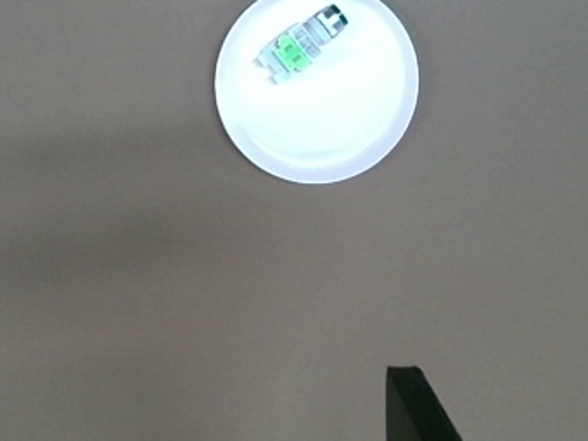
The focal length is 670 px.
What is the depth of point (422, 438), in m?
0.119
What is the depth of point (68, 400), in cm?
67.8
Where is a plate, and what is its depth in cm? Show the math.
Pixel: (325, 127)
Opposite edges: (213, 83), (419, 83)
Size in pixels = 419 - 213 = 206 px
Actual size ≈ 18.6 cm
Distance from the camera = focal length × actual size / size in pixels = 670 × 18.6 / 206 = 60.5 cm
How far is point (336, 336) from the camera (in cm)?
66.4
